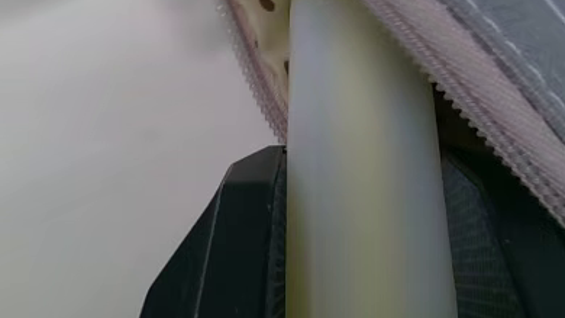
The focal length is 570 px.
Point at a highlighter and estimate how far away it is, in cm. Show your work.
Location: (360, 250)
Edge pixels: (289, 211), (446, 213)
Size in pixels = sqrt((446 - 289)^2 + (213 - 211)^2) = 157 px
Real size: about 2.2 cm
Distance from the camera = focal length * real size / size in pixels = 570 * 2.2 / 157 = 8.0 cm
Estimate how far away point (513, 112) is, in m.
0.067
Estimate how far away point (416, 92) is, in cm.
8.8
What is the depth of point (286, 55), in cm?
10.7
